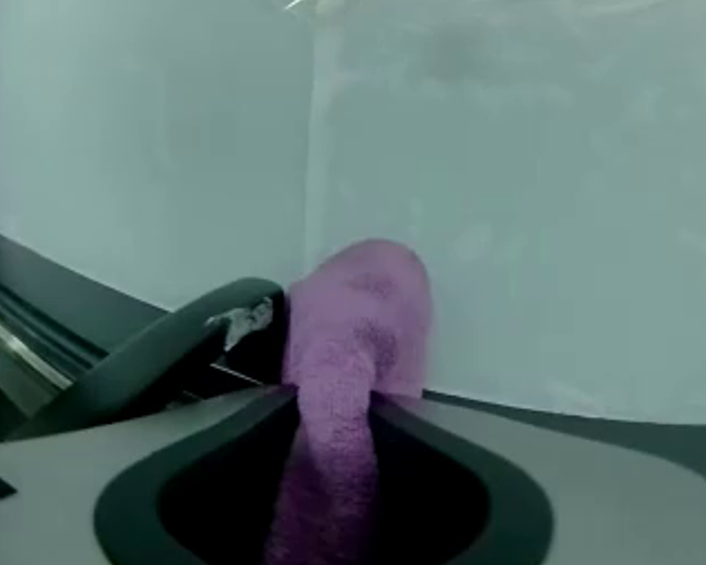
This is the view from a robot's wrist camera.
1. So which is further, the spot at pixel (x=313, y=295) or the spot at pixel (x=112, y=235)?
The spot at pixel (x=112, y=235).
2. Given the spot at pixel (x=311, y=398) and the spot at pixel (x=331, y=112), return the one closer to the camera.
The spot at pixel (x=311, y=398).
3. Not the pixel distance, the real one: how far is the spot at pixel (x=311, y=398) from the spot at pixel (x=595, y=72) in millimetres?
162 millimetres.
